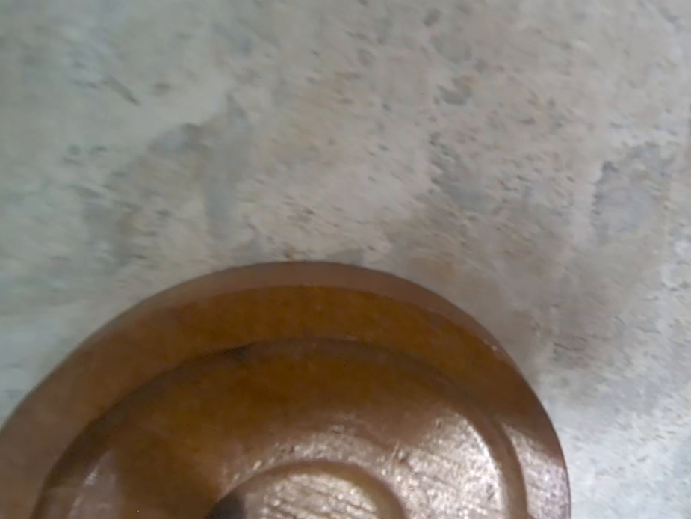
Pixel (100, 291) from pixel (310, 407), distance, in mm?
~40 mm
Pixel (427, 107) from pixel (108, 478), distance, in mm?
~81 mm
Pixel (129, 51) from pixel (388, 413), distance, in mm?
~70 mm
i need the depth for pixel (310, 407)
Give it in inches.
~3.8 in
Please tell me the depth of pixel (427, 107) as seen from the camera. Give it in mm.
~89 mm
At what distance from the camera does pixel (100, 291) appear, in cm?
~9.9 cm
